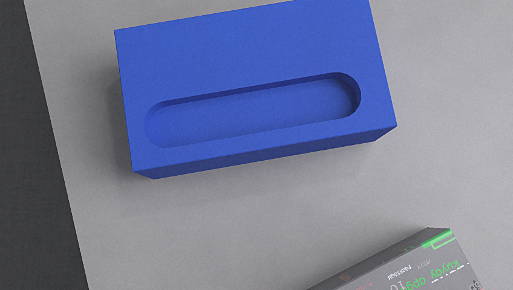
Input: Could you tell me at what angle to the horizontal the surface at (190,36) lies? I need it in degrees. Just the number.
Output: 0
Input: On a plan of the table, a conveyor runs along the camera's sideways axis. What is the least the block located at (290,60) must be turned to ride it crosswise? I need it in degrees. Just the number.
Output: 82
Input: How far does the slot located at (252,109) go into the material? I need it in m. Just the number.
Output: 0.010
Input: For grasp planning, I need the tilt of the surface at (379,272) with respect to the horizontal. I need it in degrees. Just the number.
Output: 0
